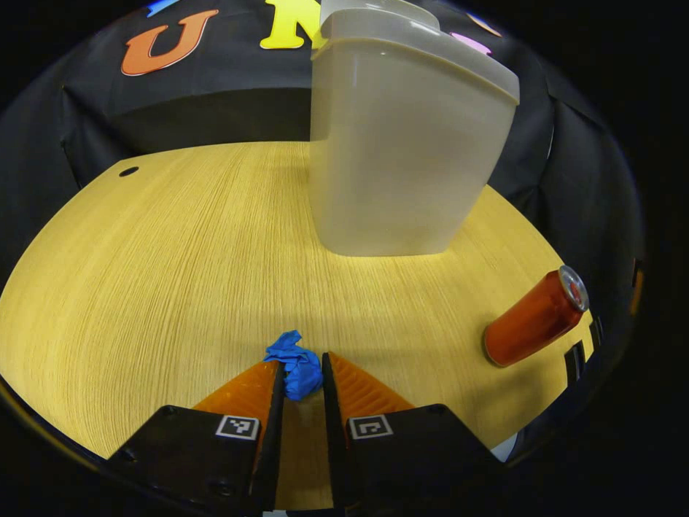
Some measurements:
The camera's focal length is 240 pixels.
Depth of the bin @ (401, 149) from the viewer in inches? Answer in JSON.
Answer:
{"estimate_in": 7.0}
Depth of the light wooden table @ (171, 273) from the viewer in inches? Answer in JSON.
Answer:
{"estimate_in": 8.0}
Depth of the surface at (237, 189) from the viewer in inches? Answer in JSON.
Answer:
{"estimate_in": 13.6}
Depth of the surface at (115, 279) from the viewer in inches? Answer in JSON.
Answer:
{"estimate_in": 6.8}
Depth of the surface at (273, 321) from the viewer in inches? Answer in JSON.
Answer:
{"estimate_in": 7.6}
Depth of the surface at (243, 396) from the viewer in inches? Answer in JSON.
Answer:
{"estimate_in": 3.0}
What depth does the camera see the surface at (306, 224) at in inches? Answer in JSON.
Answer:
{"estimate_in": 11.9}
